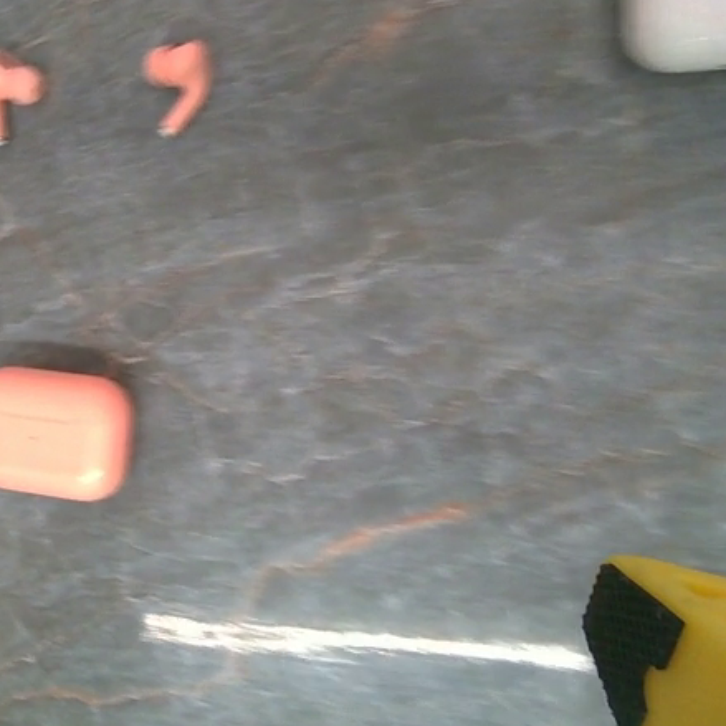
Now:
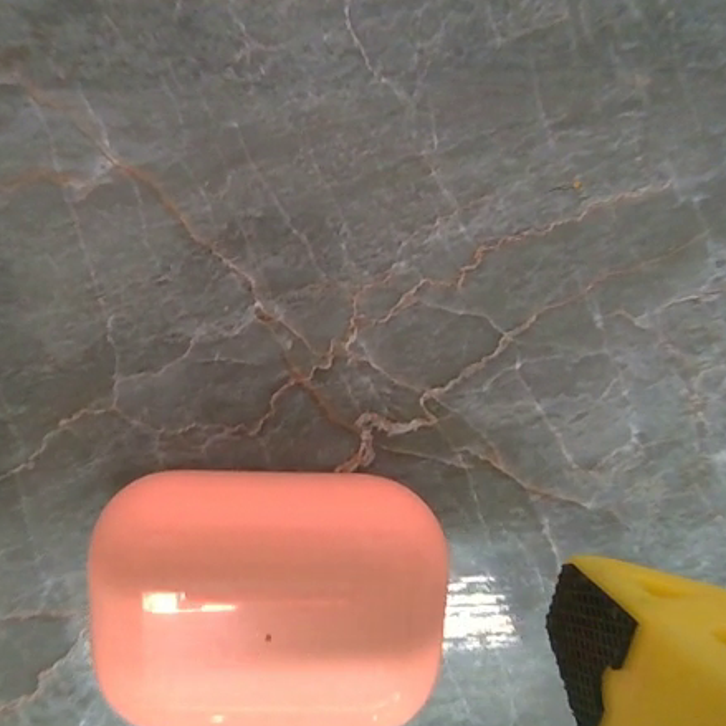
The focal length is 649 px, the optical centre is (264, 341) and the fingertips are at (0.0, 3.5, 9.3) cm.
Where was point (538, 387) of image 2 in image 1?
[194, 346]
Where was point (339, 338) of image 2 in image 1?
[102, 313]
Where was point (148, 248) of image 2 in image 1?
[22, 266]
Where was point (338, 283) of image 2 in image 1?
[103, 287]
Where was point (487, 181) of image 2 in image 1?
[173, 242]
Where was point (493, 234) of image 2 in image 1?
[175, 268]
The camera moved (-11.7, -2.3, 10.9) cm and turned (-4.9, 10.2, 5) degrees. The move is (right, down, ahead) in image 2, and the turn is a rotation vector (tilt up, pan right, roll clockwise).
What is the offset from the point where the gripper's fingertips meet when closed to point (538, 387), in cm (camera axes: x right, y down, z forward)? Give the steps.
Match in image 1: (194, 346)
Lens distortion: small
Corrected for the turn = (194, 346) rotated by (4.9, -10.2, -5) degrees = (72, 301)
Shift in x = 72 - 538 = -466 px
Pixels from centre = 72 - 264 = -192 px
Depth = (focal length * move right - pixels from centre * move ahead) / shift = (649 * (-11.7) - (-192) * 10.9) / (-466) = (-7593.3 - (-2092.8)) / (-466) = -5500.5 / (-466) = 11.8 cm
Right of the camera = (x - centre x) * depth / focal length = (538 - 264) * 11.8 / 649 = 5.0 cm
Down from the camera = (y - centre y) * depth / focal length = (387 - 341) * 11.8 / 649 = 0.8 cm
Offset = (right, down, depth) - fingertips = (5.0, 0.8, 11.8) - (0.0, 3.5, 9.3) = (5.0, -2.7, 2.5) cm
If I closed now, would that point be between the fingertips? no
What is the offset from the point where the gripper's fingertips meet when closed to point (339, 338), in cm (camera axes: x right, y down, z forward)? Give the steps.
Match in image 1: (102, 313)
Lens distortion: small
Corrected for the turn = (102, 313) rotated by (4.9, -10.2, -5) degrees = (-34, 274)
Shift in x = -34 - 339 = -373 px
Pixels from centre = -34 - 264 = -298 px
Depth = (focal length * move right - pixels from centre * move ahead) / shift = (649 * (-11.7) - (-298) * 10.9) / (-373) = (-7593.3 - (-3248.2)) / (-373) = -4345.1 / (-373) = 11.6 cm
Right of the camera = (x - centre x) * depth / focal length = (339 - 264) * 11.6 / 649 = 1.3 cm
Down from the camera = (y - centre y) * depth / focal length = (338 - 341) * 11.6 / 649 = -0.1 cm
Offset = (right, down, depth) - fingertips = (1.3, -0.1, 11.6) - (0.0, 3.5, 9.3) = (1.3, -3.6, 2.3) cm
If I closed now, would that point be between the fingertips? no
